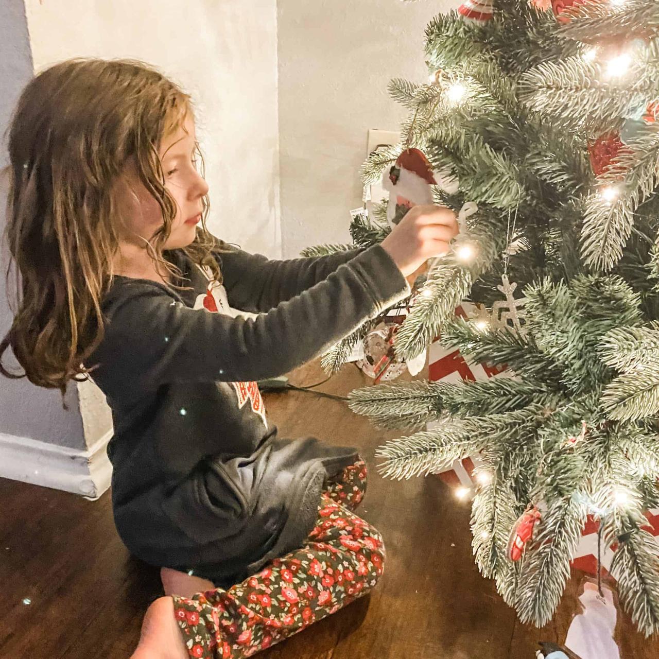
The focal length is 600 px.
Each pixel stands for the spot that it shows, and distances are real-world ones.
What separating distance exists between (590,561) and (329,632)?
1.24 ft

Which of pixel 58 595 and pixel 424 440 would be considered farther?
pixel 58 595

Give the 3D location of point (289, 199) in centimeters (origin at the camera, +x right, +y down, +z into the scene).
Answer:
(-10, -34, 157)

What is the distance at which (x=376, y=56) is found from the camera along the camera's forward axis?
4.47ft

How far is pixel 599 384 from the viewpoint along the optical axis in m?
0.61

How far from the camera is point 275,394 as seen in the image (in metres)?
1.29

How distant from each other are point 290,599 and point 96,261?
0.46 m

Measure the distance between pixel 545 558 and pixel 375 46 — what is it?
1159 mm

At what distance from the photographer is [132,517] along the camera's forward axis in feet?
2.60

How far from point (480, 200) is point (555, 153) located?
9 cm

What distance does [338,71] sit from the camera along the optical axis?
1406 millimetres

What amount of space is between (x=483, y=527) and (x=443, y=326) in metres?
0.22

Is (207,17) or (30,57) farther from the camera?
(207,17)

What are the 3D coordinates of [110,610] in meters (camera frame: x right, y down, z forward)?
(-0.29, 0.37, 0.79)

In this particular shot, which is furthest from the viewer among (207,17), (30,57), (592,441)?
(207,17)

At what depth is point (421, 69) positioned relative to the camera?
1342 mm

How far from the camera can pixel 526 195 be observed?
63cm

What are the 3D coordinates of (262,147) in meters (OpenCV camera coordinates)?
(-0.16, -0.44, 1.44)

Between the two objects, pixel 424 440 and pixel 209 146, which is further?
pixel 209 146

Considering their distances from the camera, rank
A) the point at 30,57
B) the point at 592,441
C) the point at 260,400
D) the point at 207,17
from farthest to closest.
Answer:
the point at 207,17 > the point at 260,400 > the point at 30,57 > the point at 592,441

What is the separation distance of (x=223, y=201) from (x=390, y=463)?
0.80 m

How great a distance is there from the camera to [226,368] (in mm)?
659

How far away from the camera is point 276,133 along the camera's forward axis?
150 cm
